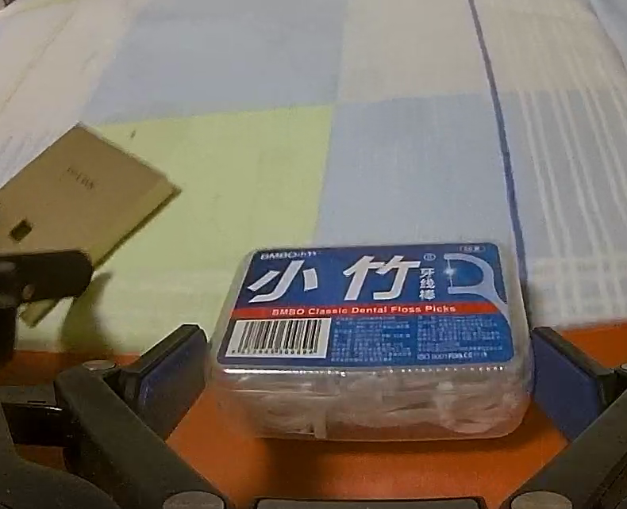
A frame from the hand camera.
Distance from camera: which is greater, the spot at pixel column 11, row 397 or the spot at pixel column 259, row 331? The spot at pixel column 259, row 331
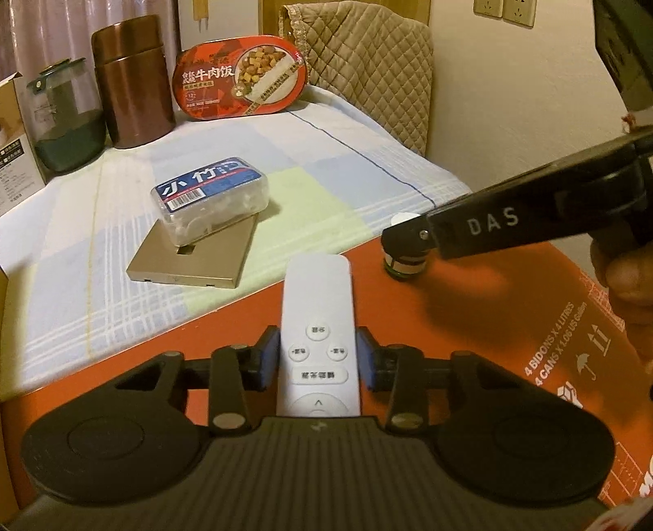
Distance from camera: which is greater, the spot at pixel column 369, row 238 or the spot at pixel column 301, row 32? The spot at pixel column 301, row 32
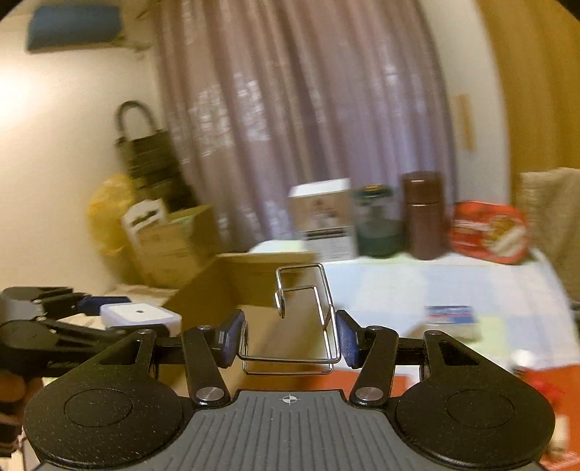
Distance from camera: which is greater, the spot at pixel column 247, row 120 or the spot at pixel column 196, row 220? The spot at pixel column 247, row 120
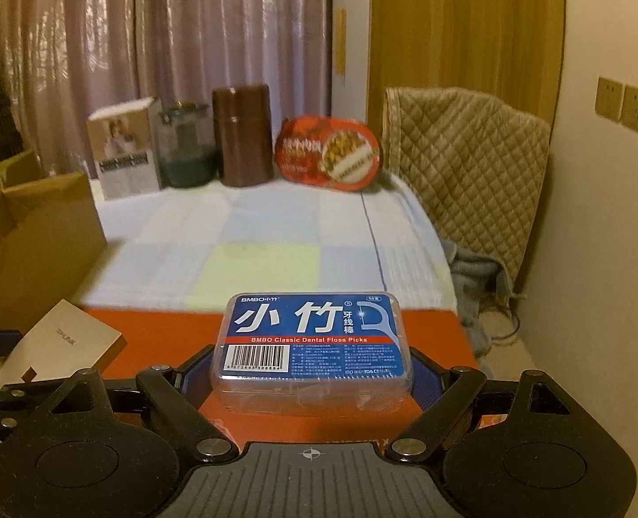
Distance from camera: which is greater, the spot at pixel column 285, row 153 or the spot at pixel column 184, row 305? The spot at pixel column 285, row 153
